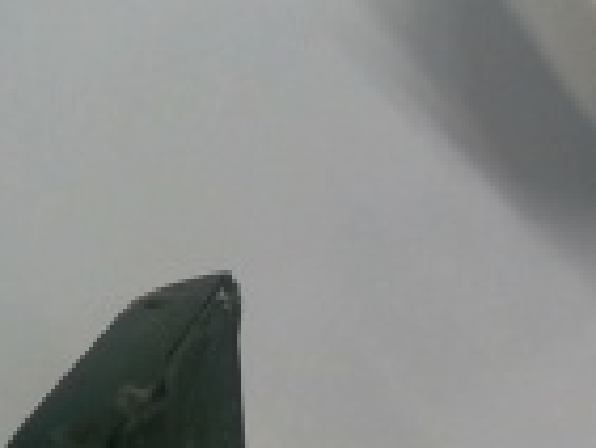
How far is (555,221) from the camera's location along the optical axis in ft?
0.706

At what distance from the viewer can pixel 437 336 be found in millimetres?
205

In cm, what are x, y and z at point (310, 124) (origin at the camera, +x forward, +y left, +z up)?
(23.8, -0.4, 2.5)

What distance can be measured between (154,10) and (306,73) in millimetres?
47

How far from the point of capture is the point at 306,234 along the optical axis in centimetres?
22.2

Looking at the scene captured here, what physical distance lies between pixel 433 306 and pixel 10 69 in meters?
0.130

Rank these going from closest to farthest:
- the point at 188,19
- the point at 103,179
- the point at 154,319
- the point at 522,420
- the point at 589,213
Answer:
1. the point at 154,319
2. the point at 522,420
3. the point at 589,213
4. the point at 103,179
5. the point at 188,19

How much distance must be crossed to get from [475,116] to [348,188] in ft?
0.125

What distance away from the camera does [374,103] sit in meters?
0.238

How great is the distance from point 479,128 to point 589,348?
6.4cm

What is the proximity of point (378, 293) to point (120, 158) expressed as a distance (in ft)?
0.245

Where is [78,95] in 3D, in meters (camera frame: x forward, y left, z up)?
(0.251, 0.055, 0.033)

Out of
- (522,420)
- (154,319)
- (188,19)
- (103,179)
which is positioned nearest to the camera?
(154,319)

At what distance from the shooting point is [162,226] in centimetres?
22.8

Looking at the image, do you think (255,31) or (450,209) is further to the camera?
(255,31)

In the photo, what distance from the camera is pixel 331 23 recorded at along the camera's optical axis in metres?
0.253

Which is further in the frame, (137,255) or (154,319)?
(137,255)

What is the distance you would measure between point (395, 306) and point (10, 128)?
0.360 ft

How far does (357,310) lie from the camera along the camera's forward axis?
8.30 inches

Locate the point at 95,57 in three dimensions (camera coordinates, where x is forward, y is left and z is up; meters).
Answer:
(0.256, 0.052, 0.044)

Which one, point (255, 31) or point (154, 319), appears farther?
point (255, 31)

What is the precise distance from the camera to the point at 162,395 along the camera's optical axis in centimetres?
7.9

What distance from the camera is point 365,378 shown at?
203mm
